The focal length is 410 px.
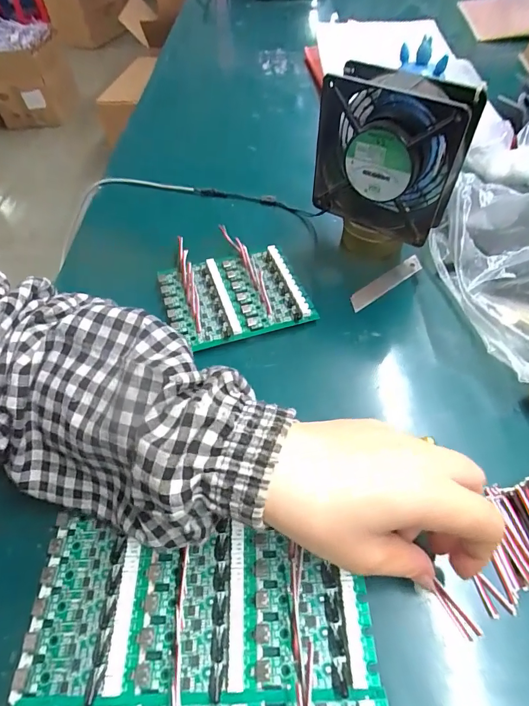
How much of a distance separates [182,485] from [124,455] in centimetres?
4.5

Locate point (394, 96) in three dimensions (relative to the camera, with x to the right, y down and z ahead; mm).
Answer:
(106, -208, 336)

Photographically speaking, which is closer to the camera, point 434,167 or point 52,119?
point 434,167

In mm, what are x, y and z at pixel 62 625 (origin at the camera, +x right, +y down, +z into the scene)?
(-113, 153, 232)

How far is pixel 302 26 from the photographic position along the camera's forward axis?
39.71 inches

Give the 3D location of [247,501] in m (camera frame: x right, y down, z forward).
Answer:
(-0.007, 0.067, 0.186)

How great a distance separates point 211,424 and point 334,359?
174mm

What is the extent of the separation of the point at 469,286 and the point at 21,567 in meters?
0.369

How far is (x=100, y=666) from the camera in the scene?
0.219 m

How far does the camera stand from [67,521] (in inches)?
10.46

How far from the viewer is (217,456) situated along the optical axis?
191 millimetres

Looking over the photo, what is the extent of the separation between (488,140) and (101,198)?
1.486ft

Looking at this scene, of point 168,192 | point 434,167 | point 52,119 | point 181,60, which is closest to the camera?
point 434,167

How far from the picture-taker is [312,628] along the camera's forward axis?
8.97 inches

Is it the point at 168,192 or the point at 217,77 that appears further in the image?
the point at 217,77

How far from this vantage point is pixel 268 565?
248mm

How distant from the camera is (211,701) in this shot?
210 mm

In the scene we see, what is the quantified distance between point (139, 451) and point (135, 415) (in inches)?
1.09

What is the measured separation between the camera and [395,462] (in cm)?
19.9

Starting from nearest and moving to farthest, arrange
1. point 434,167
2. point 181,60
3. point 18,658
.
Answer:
point 18,658 < point 434,167 < point 181,60

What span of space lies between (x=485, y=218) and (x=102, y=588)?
0.442 metres

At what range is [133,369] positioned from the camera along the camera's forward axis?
0.216 metres
